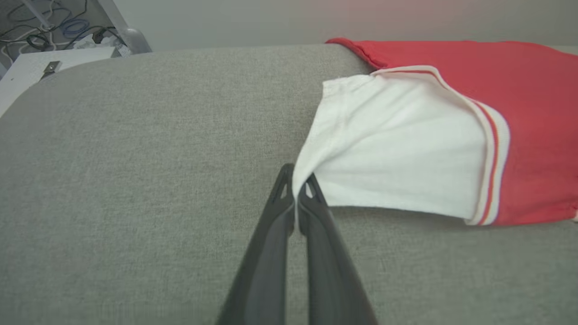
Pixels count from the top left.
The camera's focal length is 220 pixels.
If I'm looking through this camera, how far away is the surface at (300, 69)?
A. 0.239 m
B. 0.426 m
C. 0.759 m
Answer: A. 0.239 m
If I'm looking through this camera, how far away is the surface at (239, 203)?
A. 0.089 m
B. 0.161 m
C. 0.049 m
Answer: B. 0.161 m
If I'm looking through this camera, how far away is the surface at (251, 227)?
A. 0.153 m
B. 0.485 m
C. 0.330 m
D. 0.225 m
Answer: A. 0.153 m
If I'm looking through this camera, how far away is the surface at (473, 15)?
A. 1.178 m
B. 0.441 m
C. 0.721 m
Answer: B. 0.441 m
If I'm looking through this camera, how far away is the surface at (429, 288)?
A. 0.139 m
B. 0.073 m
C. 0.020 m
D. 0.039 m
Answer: A. 0.139 m
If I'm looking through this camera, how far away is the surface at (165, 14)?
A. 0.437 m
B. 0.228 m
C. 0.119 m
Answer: A. 0.437 m
